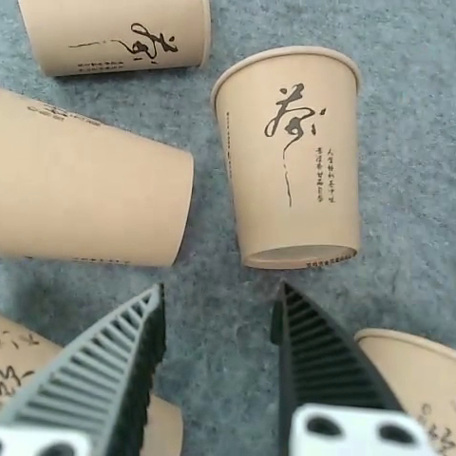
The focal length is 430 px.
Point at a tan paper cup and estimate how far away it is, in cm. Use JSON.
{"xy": [36, 180], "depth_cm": 14.4}
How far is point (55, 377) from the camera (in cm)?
8.8
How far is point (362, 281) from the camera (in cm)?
21.3
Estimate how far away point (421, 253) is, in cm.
22.6
